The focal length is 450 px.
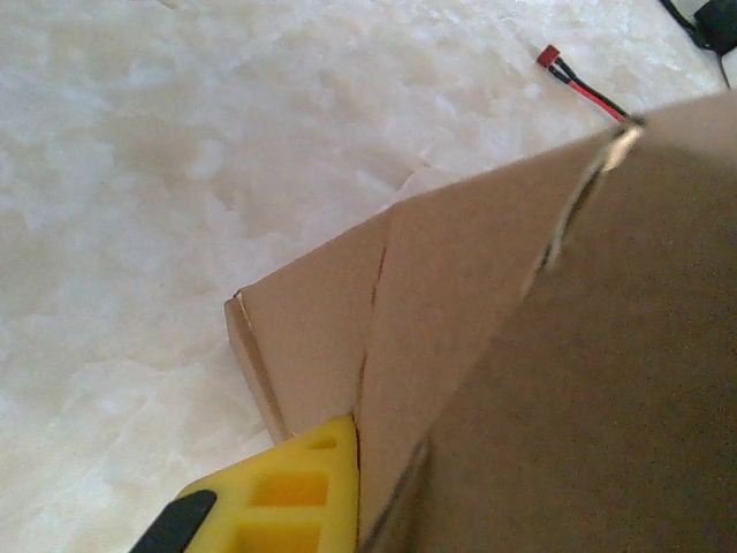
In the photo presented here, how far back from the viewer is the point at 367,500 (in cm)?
6.8

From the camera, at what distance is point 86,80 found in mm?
225

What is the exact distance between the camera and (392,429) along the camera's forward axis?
7.9 centimetres

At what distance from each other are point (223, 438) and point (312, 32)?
24.0cm

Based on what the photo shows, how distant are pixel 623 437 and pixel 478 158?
10.49 inches

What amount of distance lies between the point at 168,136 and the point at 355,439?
203 mm

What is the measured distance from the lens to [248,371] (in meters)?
0.195

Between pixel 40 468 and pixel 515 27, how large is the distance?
40.0 centimetres

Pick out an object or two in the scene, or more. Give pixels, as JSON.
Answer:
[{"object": "cardboard wall", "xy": [461, 334]}]

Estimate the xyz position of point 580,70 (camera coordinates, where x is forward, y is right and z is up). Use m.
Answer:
(0.354, 0.174, 0.165)

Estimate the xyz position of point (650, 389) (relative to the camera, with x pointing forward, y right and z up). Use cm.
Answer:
(4.5, 2.9, -1.1)

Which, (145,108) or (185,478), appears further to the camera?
(145,108)

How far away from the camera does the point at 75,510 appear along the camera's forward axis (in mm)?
171

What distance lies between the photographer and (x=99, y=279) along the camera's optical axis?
198 mm

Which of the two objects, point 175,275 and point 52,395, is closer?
point 52,395

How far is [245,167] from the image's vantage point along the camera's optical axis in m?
0.237

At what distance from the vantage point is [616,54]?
14.86 inches

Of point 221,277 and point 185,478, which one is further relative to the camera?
point 221,277
